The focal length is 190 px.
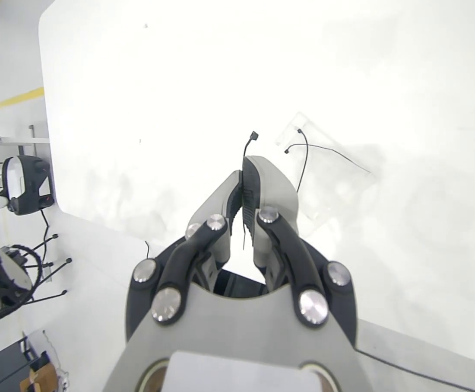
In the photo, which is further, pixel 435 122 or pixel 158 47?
pixel 158 47

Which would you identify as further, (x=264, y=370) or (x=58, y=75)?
(x=58, y=75)

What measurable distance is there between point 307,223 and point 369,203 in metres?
0.070

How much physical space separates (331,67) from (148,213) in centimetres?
39.0

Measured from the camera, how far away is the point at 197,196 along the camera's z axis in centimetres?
32.1

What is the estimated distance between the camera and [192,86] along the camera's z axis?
28.0 centimetres

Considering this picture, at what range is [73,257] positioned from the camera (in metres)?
2.461

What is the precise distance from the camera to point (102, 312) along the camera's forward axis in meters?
2.202

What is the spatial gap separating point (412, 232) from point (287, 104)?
178 mm

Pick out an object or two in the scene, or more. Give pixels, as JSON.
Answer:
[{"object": "thin black zip tie", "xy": [247, 145]}, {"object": "clear plastic sheet", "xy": [333, 188]}]

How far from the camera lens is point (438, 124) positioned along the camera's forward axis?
0.155 meters

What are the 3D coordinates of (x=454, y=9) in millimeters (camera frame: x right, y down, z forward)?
(176, -150, 130)

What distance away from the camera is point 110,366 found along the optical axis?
2.247 m

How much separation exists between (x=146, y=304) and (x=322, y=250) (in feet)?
0.696

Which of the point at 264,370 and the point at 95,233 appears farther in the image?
the point at 95,233

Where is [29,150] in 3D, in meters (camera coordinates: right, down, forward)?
(-2.732, -0.613, 2.531)

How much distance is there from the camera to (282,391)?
0.050 m

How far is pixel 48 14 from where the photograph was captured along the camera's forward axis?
474 mm
